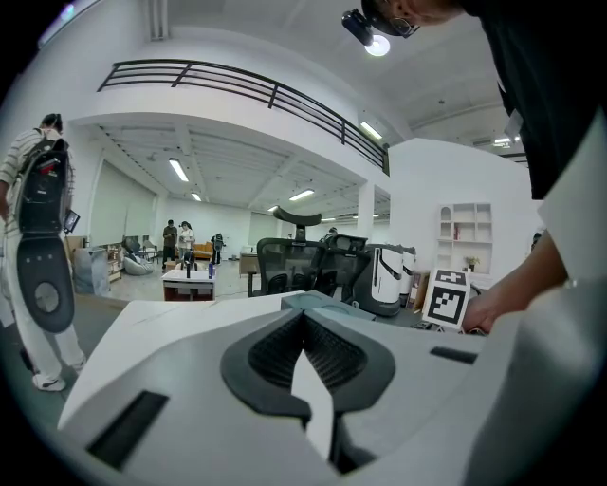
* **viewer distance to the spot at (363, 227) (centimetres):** 276
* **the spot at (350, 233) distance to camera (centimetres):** 543
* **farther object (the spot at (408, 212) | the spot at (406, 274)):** spot at (408, 212)
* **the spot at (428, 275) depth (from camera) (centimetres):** 203
